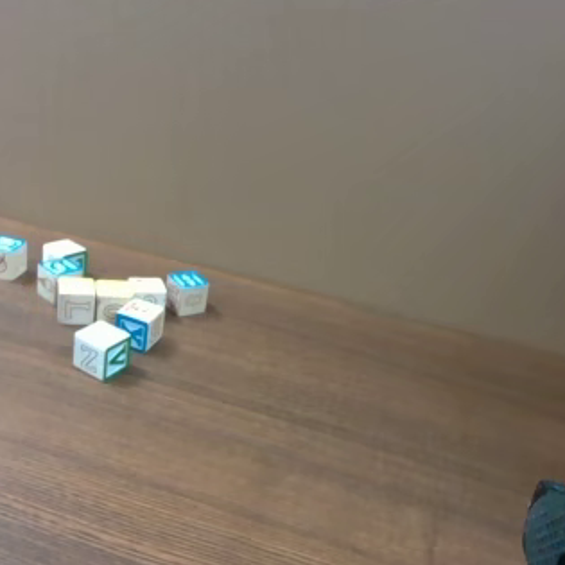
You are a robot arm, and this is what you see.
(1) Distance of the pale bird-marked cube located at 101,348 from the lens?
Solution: Maybe 42.0 cm.
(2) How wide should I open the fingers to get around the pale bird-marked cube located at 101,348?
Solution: I'd estimate 4.1 cm.
